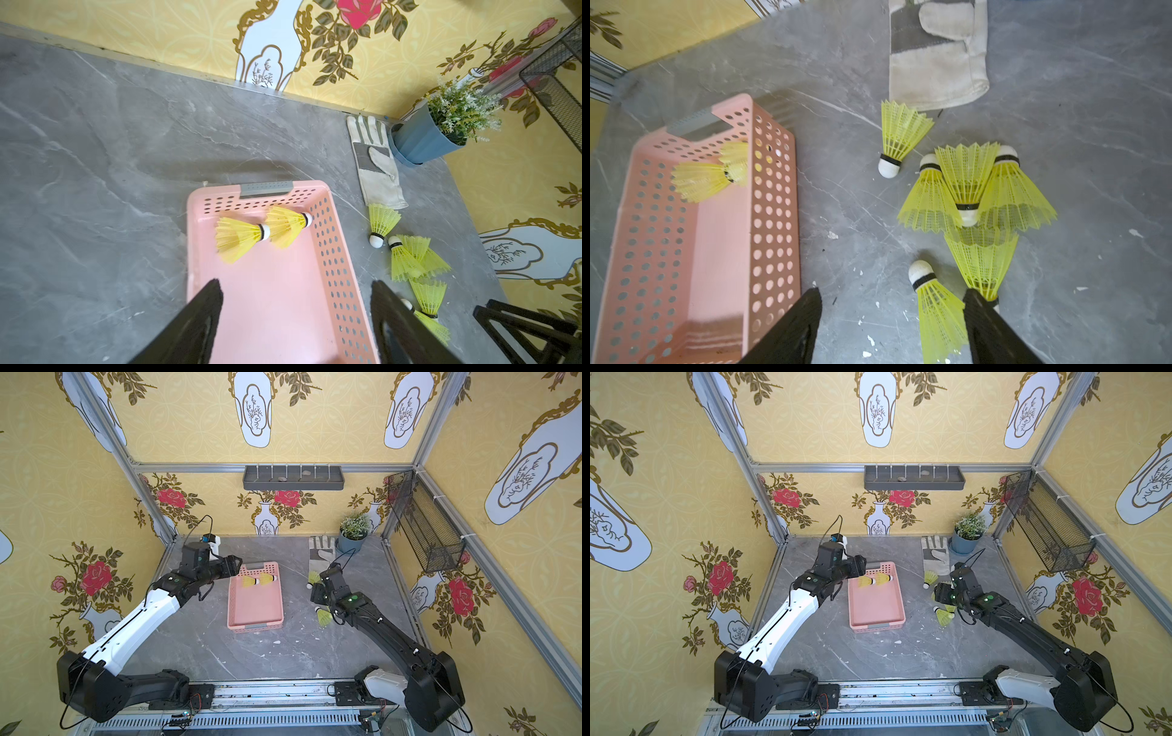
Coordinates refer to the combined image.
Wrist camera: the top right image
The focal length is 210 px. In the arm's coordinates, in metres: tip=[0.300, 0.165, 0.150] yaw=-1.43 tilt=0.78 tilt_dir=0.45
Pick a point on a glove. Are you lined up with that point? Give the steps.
Glove: pixel (937, 72)
Going straight down, the gripper lands at: (922, 271)
Gap right in the image ≈ 0.025 m
Gap up in the image ≈ 0.231 m
Image right, in the arm's axes = (cos(yaw), sin(yaw)) = (cos(-1.43), sin(-1.43)) = (0.140, -0.990)
Image up, in the arm's axes = (-sin(yaw), cos(yaw)) = (0.990, 0.140)
Move = gap right × image right + gap up × image up = 0.025 × (0.140, -0.990) + 0.231 × (0.990, 0.140) = (0.232, 0.008) m
Goal = tip + move = (0.300, 0.165) + (0.232, 0.008) = (0.532, 0.173) m
Length of the move = √(0.232² + 0.008²) = 0.232 m
Lined up (within 0.02 m)? 0.232 ≥ 0.02, so no
